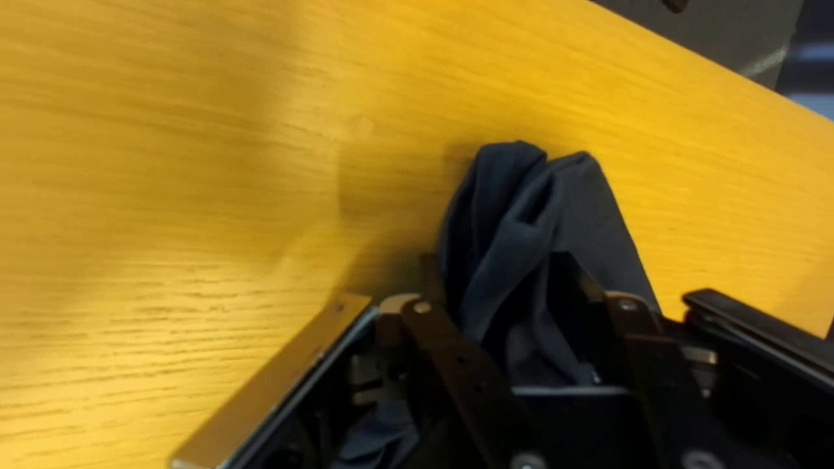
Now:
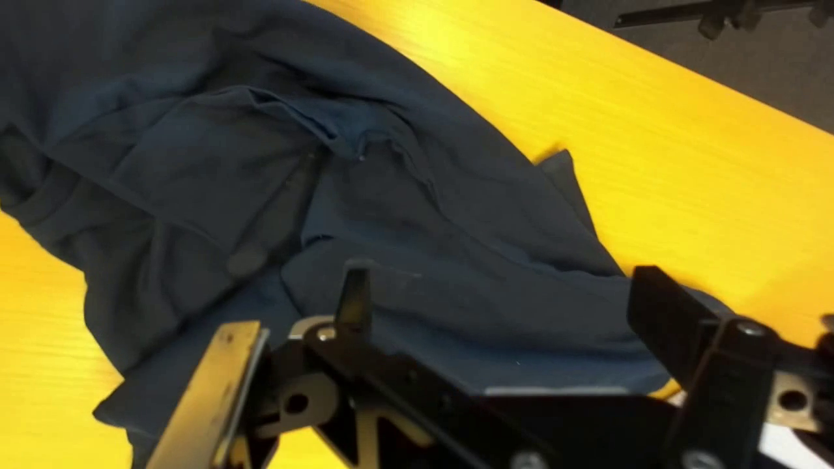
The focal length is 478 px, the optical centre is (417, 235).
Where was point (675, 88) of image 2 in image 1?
[668, 73]
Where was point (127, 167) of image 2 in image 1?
out of view
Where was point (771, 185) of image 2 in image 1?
[771, 189]
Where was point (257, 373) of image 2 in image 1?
on the gripper
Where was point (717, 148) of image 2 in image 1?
[717, 152]
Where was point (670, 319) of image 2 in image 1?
on the gripper
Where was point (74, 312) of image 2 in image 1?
out of view
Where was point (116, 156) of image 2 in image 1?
out of view
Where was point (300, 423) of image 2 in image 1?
on the gripper
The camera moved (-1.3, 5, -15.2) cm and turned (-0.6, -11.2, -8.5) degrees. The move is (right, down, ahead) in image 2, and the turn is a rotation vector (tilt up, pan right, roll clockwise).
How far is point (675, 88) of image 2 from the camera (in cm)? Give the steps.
In image 1: (668, 73)
Lens distortion: small
With the camera's turn undone = (668, 73) rotated by (0.6, 11.2, 8.5) degrees = (830, 96)
Shift in x = 830 − 675 = 155 px
Pixels from centre = 830 − 417 = 413 px
Depth = (focal length × move right − pixels from centre × move ahead) ÷ shift = (478 × (-1.3) − 413 × (-15.2)) ÷ 155 = (-621.4 − (-6277.6)) ÷ 155 = 5656.2 ÷ 155 = 36.5 cm
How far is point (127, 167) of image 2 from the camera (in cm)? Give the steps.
In image 1: out of view, so can't triangulate
Depth by eye ≈ 27.7 cm
